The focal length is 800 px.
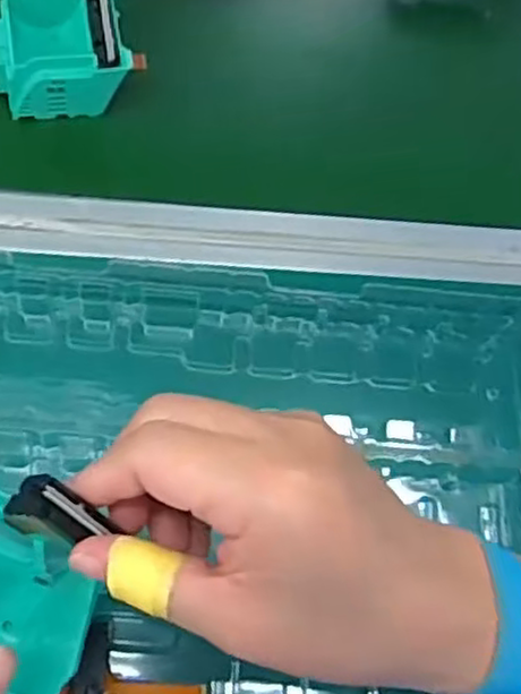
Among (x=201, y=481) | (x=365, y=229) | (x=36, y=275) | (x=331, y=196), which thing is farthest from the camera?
(x=331, y=196)

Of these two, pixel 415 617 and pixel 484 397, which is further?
pixel 484 397

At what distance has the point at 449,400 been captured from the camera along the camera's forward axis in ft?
1.501

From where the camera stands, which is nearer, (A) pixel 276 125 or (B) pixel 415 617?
(B) pixel 415 617

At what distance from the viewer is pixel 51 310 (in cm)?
43.0

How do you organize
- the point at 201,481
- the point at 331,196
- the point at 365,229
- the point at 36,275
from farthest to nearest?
the point at 331,196 > the point at 365,229 > the point at 36,275 > the point at 201,481

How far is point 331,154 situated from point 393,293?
646mm

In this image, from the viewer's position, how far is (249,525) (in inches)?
8.48

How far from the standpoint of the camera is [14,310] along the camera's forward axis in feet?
1.400

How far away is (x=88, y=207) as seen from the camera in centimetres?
46.5

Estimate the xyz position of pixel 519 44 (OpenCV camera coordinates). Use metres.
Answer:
(0.258, -0.303, 0.845)

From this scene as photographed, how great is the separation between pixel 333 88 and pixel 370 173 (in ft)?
0.388

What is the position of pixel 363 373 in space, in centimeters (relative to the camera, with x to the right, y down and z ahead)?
(5.5, 1.5, 44.7)

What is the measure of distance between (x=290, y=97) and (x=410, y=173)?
0.201 m

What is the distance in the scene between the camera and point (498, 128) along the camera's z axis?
862 millimetres

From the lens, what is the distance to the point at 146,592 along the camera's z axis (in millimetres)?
238

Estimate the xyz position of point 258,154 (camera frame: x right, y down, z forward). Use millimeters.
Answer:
(-5, -260, 1108)

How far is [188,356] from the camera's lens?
0.433 m

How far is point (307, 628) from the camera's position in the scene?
22.6 centimetres

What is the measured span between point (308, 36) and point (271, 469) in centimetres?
91.1

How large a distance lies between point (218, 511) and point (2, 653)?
0.332ft

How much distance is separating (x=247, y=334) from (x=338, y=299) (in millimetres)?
53

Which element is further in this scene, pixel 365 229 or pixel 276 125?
pixel 276 125
